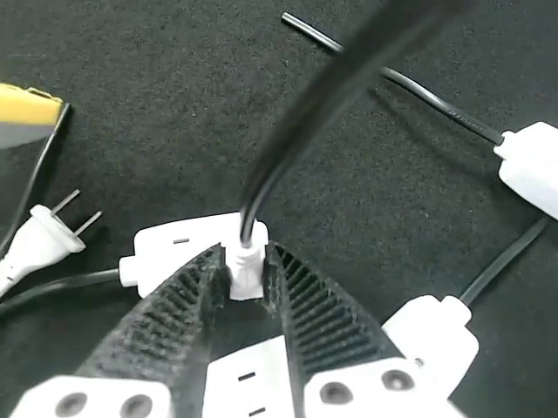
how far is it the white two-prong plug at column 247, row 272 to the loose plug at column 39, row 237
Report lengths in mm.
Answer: ~92 millimetres
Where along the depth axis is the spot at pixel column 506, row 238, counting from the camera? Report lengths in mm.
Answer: ~186 millimetres
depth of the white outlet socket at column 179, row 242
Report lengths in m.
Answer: ~0.153 metres
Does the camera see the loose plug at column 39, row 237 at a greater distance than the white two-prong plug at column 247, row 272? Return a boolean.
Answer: true
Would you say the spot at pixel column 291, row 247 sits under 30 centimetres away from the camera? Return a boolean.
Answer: true
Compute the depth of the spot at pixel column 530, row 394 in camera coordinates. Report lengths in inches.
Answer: ~6.4 inches
